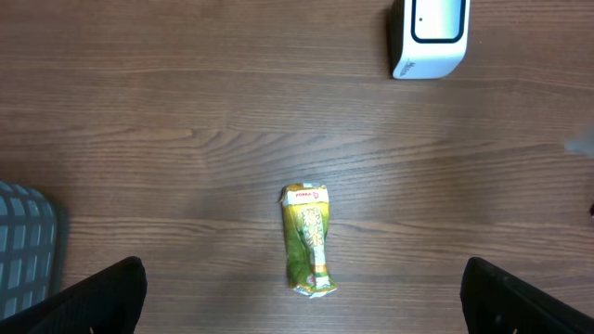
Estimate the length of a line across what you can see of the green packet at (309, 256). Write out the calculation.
Physical span ≈ 13.7 cm
Opposite edges: (303, 184), (313, 297)
Span in pixels = √((313 − 303)² + (297 − 184)²) = 113 px
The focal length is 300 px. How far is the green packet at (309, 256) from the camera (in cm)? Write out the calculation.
Distance = focal length × physical span / span in pixels = 300 × 13.7 / 113 = 36.4 cm
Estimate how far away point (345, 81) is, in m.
0.44
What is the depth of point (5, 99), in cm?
40.4
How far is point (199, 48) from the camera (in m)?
0.43
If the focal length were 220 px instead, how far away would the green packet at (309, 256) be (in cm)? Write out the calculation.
Distance = focal length × physical span / span in pixels = 220 × 13.7 / 113 = 26.7 cm
